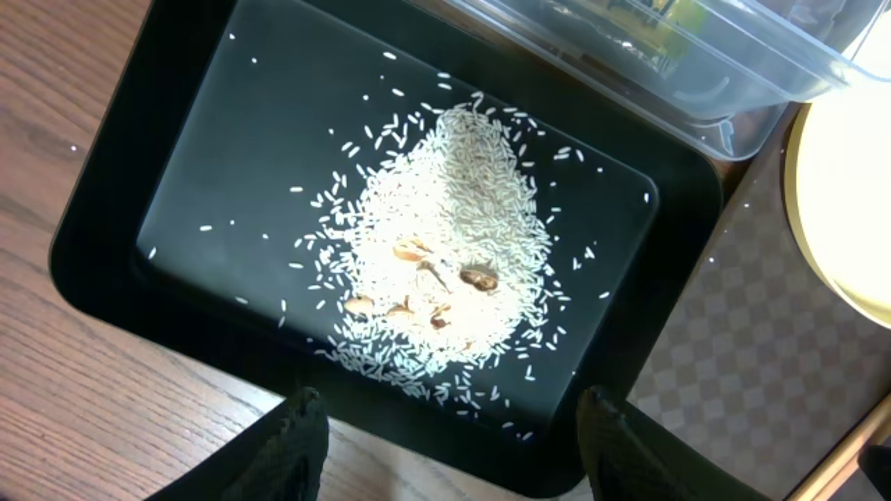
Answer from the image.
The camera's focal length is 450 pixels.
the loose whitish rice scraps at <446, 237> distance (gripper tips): 154 mm
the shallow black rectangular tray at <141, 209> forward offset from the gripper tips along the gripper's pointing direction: 147 mm
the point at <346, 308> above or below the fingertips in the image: above
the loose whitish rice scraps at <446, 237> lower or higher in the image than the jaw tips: higher
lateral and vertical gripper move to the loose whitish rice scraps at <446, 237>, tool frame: 1 mm left, 28 mm down
